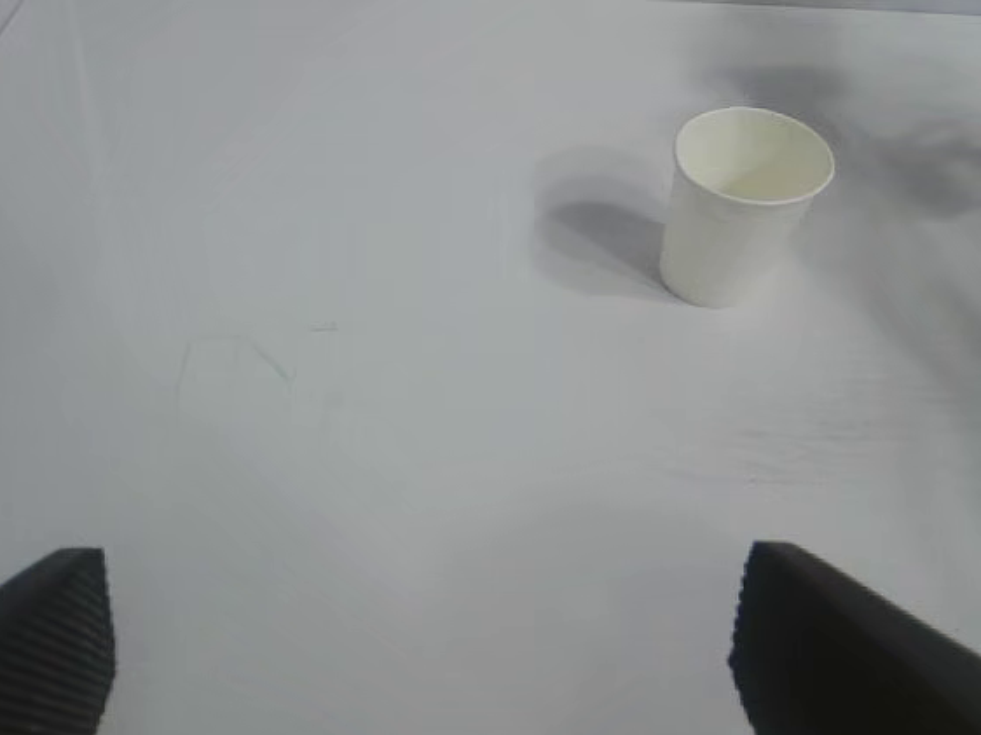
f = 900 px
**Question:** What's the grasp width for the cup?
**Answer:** 2.7 inches

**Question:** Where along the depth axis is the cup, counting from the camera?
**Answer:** 16.5 inches

